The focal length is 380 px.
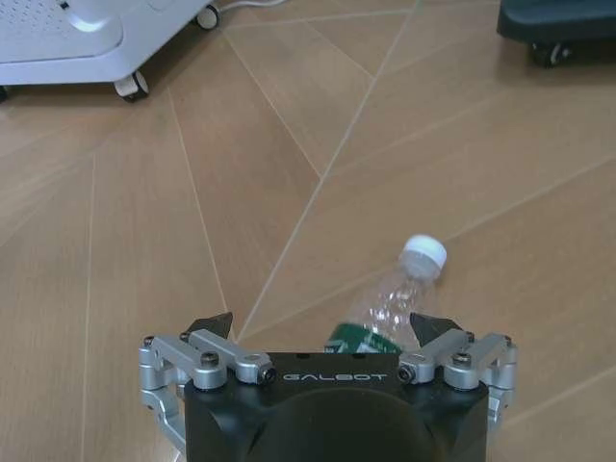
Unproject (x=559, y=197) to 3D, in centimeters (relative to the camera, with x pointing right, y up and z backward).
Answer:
(22.5, 3.1, -32.8)

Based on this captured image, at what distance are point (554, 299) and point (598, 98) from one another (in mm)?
250

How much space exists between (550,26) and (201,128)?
439 mm

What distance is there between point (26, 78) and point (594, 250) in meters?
0.882

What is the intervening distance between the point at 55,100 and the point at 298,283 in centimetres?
74.9

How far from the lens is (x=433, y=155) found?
40.1 centimetres

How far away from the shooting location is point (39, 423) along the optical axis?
1.053 feet

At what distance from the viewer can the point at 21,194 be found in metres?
0.574

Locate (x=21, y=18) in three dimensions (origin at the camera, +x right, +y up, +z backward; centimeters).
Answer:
(-43.1, 32.8, -57.1)

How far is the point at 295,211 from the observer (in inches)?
15.82

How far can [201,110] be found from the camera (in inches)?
23.31

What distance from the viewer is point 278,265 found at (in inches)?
14.27

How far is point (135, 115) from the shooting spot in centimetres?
64.1

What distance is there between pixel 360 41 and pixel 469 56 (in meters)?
0.180

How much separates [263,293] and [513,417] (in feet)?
0.696

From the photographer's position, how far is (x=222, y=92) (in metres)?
0.611

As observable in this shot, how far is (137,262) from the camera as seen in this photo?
0.415 meters

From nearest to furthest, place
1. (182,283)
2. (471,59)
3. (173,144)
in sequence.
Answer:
(182,283) < (471,59) < (173,144)

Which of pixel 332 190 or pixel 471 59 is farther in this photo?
pixel 471 59

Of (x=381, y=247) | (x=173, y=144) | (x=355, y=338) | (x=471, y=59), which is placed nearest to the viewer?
(x=355, y=338)

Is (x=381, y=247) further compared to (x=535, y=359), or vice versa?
(x=381, y=247)

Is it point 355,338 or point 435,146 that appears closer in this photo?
point 355,338

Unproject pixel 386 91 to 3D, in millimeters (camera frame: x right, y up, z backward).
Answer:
(109, 187, -496)
